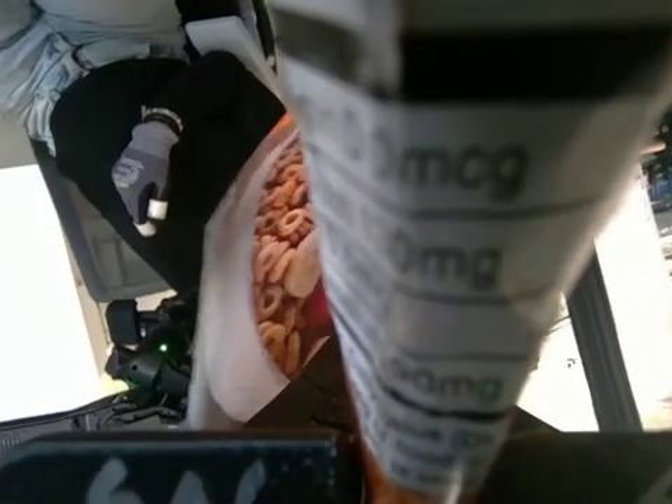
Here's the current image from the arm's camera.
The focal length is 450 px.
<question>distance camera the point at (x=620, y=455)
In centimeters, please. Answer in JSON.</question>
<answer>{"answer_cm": 3.5}</answer>
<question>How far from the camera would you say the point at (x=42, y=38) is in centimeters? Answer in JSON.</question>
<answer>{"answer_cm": 61.9}</answer>
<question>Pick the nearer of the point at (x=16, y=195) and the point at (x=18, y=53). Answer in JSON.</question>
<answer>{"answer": "point at (x=18, y=53)"}</answer>
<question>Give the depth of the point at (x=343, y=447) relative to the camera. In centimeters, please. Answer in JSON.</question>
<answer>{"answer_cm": 3.5}</answer>
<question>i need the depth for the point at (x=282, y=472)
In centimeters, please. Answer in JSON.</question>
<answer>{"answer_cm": 3.5}</answer>
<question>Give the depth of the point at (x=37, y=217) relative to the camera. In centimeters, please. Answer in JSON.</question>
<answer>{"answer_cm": 261.8}</answer>
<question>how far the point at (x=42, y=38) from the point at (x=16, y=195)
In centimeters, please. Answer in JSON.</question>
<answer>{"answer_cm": 249.9}</answer>
